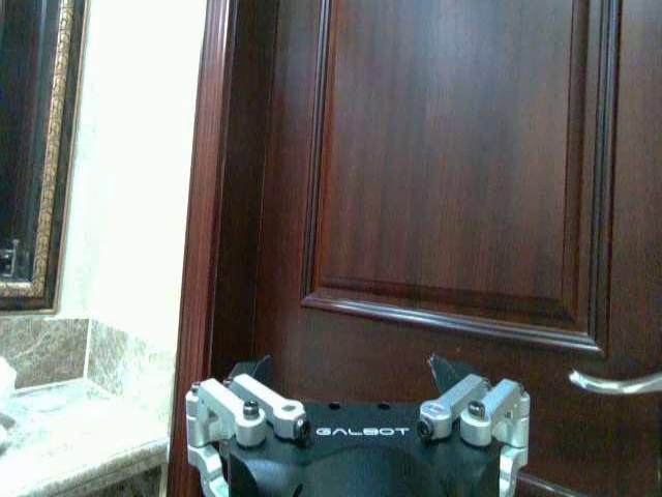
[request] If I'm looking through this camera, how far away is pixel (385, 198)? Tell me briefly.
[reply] The image puts pixel (385, 198) at a depth of 54 centimeters.
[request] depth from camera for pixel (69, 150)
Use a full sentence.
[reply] Relative to the camera, pixel (69, 150) sits at a depth of 77 centimeters.
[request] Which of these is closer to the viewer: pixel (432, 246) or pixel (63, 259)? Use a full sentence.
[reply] Pixel (432, 246) and pixel (63, 259) differ in depth, and the closer of them is pixel (432, 246).
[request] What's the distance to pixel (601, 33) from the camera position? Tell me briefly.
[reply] The depth at pixel (601, 33) is 40 centimeters.
